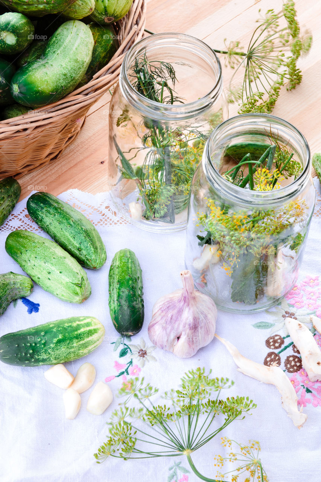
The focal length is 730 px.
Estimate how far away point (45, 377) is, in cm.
61.6
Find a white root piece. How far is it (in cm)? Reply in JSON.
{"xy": [271, 379], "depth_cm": 61.1}
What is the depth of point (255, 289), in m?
0.615
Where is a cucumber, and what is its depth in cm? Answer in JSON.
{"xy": [55, 66], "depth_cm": 60.9}
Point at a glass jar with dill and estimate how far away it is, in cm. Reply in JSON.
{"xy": [250, 212], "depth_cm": 56.9}
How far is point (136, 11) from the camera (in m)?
0.675
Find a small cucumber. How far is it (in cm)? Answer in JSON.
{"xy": [125, 293], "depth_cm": 62.6}
